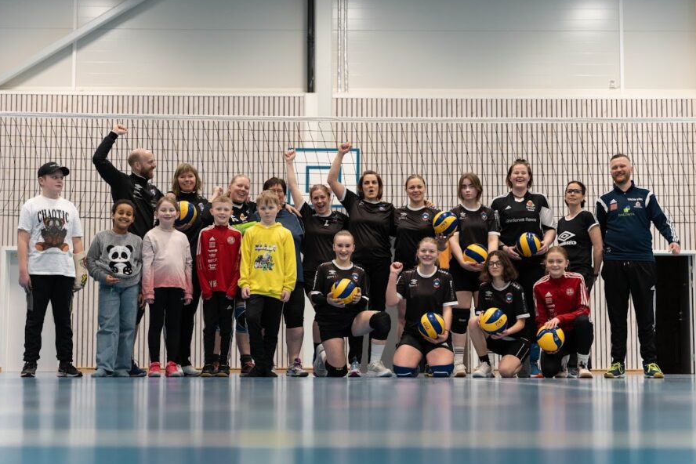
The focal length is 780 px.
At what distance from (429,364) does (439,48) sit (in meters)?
8.89

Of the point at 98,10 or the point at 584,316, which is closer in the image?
the point at 584,316

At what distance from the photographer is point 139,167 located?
7060 millimetres

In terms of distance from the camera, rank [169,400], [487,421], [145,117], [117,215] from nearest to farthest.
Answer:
[487,421]
[169,400]
[117,215]
[145,117]

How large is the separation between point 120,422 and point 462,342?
17.0 feet

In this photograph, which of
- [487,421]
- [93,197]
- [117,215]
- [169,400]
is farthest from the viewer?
[93,197]

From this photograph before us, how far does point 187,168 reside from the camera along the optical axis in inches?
284

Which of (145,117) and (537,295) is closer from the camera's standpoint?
(537,295)

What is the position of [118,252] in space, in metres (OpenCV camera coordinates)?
(-1.91, 0.17, 6.51)

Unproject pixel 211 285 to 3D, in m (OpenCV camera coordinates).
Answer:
(-1.17, 0.46, 6.69)

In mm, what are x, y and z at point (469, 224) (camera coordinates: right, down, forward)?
(1151, -70, 7376)

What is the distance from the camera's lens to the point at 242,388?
4.64 metres

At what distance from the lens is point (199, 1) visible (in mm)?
14443

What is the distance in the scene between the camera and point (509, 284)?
7064 mm

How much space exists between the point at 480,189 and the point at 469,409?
178 inches

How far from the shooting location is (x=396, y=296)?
694cm

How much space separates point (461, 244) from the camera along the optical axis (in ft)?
24.3

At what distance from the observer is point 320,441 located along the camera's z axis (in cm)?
201

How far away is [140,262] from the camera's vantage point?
6614 millimetres

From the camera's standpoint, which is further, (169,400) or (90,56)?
(90,56)

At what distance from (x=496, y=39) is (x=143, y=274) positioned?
9.87 m

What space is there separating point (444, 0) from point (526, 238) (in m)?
8.60

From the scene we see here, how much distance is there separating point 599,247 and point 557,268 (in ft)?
2.01
